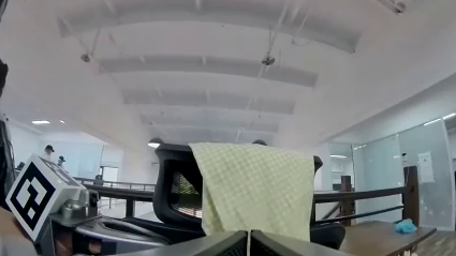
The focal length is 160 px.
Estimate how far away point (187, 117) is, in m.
5.000
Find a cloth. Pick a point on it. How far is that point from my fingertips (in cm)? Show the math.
Where the fingertips would meet: pixel (242, 228), depth ≈ 10.7 cm
Cloth: pixel (255, 186), depth ≈ 17.2 cm
Forward = object depth - fingertip depth = 17.2 - 10.7 = 6.5 cm
Right of the fingertips ≈ 1.1 cm
Down from the fingertips ≈ -1.6 cm
Straight-line distance = √(forward² + right² + down²) = √(6.5² + 1.1² + (-1.6)²) = 6.8 cm
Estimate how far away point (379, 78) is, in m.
2.077
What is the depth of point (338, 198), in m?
1.288
